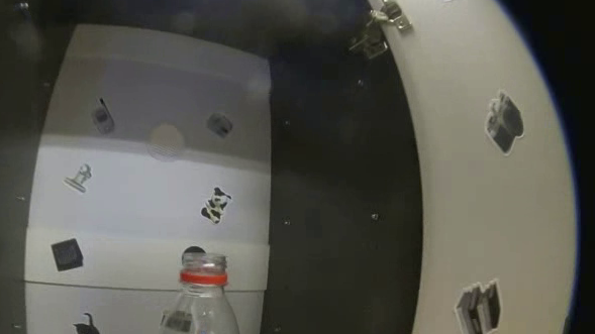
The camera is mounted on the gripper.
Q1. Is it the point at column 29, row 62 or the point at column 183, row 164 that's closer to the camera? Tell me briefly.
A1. It's the point at column 29, row 62.

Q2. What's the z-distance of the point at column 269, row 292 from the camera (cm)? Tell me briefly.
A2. It's 41 centimeters away.

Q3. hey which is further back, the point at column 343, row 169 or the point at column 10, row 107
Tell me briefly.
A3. the point at column 343, row 169

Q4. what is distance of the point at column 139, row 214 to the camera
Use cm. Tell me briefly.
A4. Estimated at 37 centimeters.

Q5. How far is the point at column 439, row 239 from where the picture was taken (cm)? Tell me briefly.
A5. 23 centimeters from the camera.

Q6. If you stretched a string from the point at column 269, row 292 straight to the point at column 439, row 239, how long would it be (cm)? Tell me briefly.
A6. It comes to 28 centimeters.

